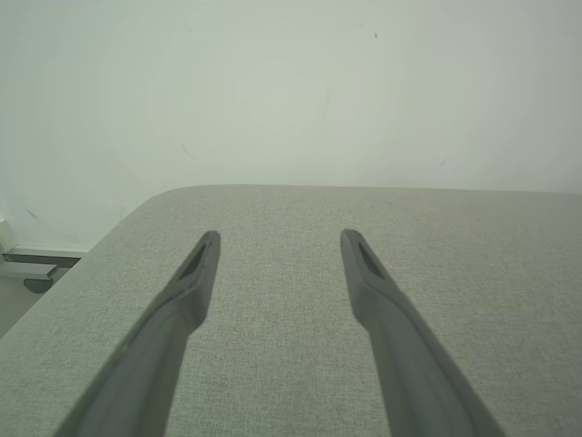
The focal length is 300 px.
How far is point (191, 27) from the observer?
0.592 m

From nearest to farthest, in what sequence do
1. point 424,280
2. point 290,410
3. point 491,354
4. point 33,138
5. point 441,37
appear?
point 290,410, point 491,354, point 424,280, point 441,37, point 33,138

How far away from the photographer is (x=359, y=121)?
0.662 metres

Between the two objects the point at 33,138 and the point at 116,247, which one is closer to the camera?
the point at 116,247

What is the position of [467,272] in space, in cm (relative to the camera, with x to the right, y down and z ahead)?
(18.2, 5.5, 30.7)

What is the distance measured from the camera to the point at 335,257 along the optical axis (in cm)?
32.9

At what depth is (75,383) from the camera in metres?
0.205

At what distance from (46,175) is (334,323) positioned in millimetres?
859

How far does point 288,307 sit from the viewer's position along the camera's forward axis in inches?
10.63

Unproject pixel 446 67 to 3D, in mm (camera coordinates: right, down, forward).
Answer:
(315, -306, 611)

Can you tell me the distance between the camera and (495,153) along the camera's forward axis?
0.680 metres

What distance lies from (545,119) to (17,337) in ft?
3.121

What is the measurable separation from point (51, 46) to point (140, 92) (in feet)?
0.694

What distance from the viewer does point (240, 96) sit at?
25.39 inches

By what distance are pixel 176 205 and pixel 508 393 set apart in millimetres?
456

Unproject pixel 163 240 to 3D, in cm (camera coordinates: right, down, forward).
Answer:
(-16.4, 2.8, 37.2)

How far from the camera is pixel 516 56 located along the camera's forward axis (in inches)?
23.47

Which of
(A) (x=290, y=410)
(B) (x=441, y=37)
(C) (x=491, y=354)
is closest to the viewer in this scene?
(A) (x=290, y=410)

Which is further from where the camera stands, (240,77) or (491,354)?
(240,77)

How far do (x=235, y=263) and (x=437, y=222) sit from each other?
271mm

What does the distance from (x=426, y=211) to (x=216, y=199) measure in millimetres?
320

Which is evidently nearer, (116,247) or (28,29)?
(116,247)

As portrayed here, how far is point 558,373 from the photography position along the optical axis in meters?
0.218
